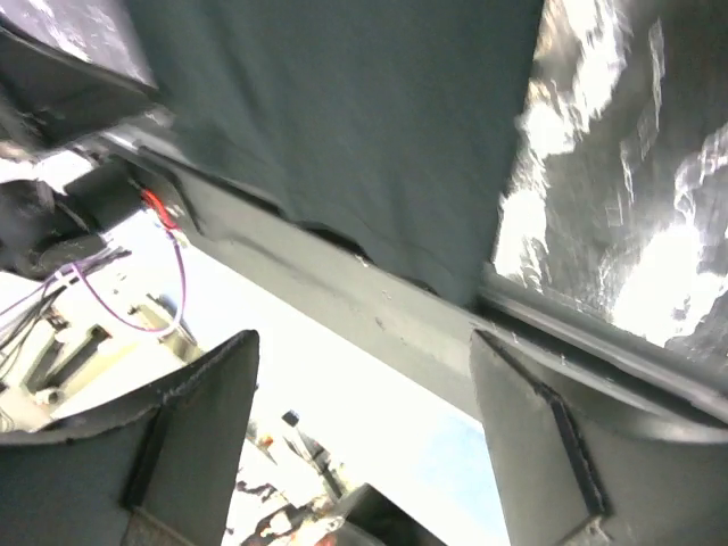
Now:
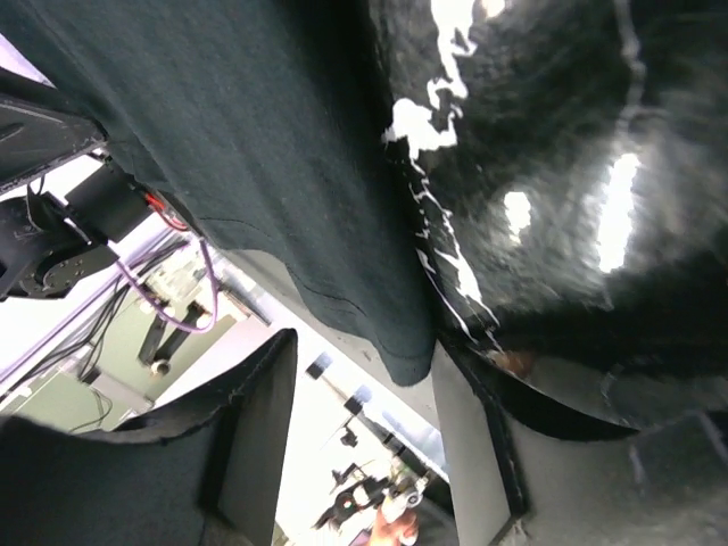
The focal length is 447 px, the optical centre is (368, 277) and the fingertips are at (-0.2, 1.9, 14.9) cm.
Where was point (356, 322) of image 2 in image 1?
[419, 266]
